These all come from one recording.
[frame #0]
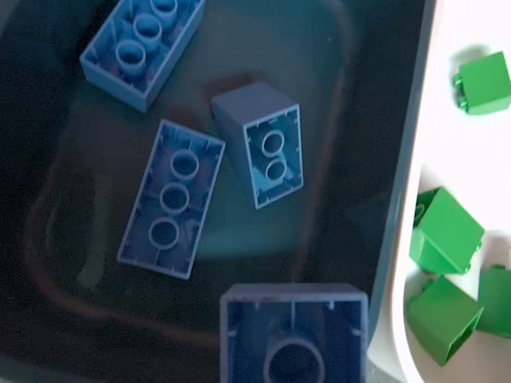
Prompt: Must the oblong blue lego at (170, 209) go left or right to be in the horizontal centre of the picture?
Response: Right

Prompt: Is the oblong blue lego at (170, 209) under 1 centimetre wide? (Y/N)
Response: N

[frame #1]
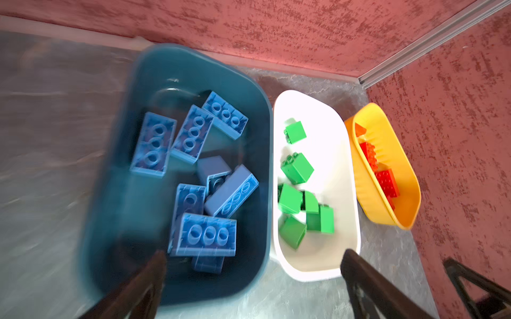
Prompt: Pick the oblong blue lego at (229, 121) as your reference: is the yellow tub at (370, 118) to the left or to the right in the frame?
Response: Right

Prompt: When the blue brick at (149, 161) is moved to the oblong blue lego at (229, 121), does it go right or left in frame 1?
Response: Right

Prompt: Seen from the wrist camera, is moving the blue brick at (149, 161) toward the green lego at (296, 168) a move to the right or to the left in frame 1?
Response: Right

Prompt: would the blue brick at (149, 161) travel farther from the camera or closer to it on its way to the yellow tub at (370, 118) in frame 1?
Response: Farther

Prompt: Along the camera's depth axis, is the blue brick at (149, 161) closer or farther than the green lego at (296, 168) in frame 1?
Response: Closer

